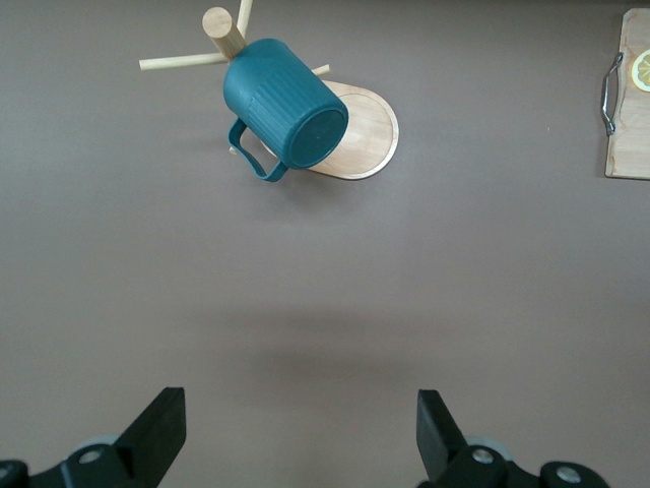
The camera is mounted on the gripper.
sensor-to-surface at x=111, y=80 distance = 0.609 meters
the surface at x=312, y=251 / the surface at x=111, y=80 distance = 0.412 meters
proximity winner the surface at x=426, y=464 vs the surface at x=312, y=251 = The surface at x=426, y=464
the surface at x=528, y=83 range from camera = 0.584 meters
range to the surface at x=67, y=211 = 0.626 meters
the surface at x=569, y=306 depth estimate = 0.604 meters
measured depth of the surface at x=208, y=173 = 0.613 meters
